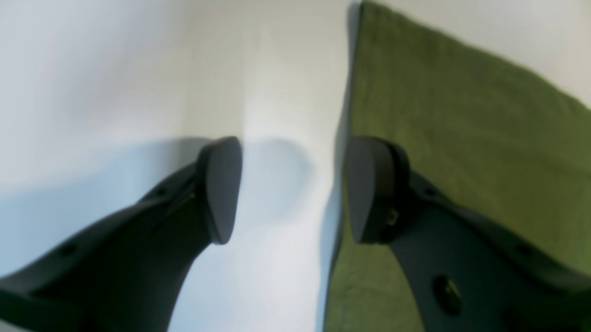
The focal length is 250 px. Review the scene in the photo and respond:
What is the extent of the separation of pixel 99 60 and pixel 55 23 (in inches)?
1.02

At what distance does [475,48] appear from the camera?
0.178 metres

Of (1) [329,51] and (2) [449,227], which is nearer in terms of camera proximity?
(2) [449,227]

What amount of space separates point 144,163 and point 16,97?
61 mm

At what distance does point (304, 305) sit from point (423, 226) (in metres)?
0.086

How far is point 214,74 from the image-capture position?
5.12 inches

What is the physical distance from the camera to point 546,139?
191 mm

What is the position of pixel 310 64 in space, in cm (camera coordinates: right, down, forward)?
(0.6, -5.9, 14.3)

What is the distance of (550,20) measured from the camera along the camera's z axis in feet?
0.664

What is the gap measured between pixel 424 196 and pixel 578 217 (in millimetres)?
221

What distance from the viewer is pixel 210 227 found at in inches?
3.47

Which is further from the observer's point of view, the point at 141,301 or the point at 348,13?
the point at 348,13

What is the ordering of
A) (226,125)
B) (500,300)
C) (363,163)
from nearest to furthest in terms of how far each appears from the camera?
(500,300) < (363,163) < (226,125)

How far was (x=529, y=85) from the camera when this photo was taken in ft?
0.630

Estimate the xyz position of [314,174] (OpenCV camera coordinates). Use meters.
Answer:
(0.008, 0.004, 0.139)

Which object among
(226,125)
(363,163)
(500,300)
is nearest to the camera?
(500,300)

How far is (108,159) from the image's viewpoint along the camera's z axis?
0.380 feet

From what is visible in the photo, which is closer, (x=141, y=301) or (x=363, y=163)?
(x=141, y=301)

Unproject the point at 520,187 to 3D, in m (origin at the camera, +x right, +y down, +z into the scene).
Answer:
(0.159, 0.014, 0.179)

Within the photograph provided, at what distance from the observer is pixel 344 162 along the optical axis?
14.3 centimetres

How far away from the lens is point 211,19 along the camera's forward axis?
5.20 inches

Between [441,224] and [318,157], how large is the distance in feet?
0.260

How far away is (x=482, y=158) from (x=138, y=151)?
20.8cm
